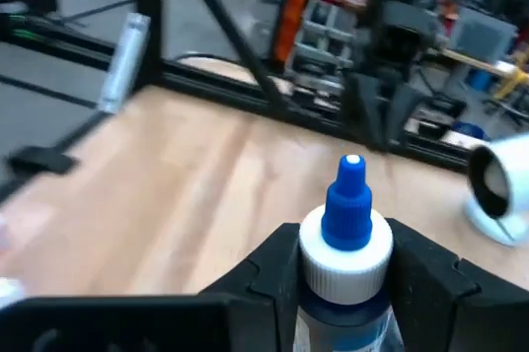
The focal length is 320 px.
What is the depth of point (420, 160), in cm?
58.8
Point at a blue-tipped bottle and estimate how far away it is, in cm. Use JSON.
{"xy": [344, 313], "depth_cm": 9.0}
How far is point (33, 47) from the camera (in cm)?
51.2
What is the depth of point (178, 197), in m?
0.36
